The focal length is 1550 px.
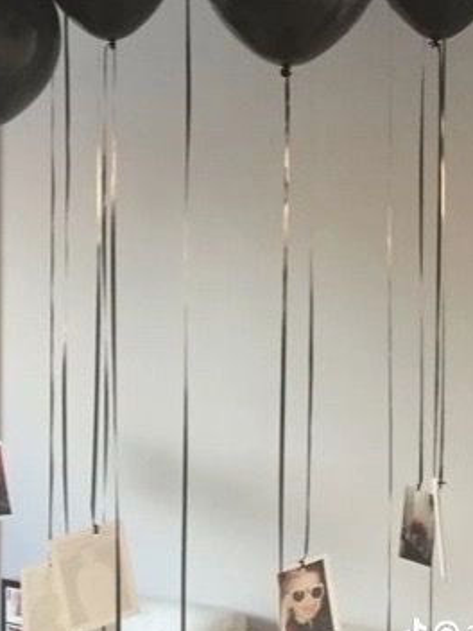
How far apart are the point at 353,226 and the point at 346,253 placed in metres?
0.05

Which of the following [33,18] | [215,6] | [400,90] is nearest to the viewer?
[215,6]

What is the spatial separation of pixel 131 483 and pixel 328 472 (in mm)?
441

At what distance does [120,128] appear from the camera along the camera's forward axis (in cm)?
301

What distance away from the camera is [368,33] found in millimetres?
2702

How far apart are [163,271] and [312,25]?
3.96 feet

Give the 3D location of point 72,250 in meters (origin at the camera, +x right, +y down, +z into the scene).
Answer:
(-0.32, -0.13, 3.05)

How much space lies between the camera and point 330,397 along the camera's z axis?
9.03ft

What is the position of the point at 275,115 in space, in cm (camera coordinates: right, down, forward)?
(7, -36, 281)

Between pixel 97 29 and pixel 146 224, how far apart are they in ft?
2.79

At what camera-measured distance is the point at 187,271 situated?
2.87 meters

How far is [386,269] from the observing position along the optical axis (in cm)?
268

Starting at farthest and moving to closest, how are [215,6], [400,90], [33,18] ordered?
[400,90]
[33,18]
[215,6]

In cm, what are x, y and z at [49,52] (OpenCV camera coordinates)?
(-27, -38, 224)

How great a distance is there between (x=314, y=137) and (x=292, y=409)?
49 centimetres

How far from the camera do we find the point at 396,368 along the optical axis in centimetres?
267

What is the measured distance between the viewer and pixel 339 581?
9.03ft

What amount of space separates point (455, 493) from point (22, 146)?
1157mm

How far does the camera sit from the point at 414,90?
8.67ft

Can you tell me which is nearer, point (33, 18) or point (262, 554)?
point (33, 18)

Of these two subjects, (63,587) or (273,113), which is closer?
(63,587)

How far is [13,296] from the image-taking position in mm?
3161

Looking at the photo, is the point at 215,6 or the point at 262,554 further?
the point at 262,554
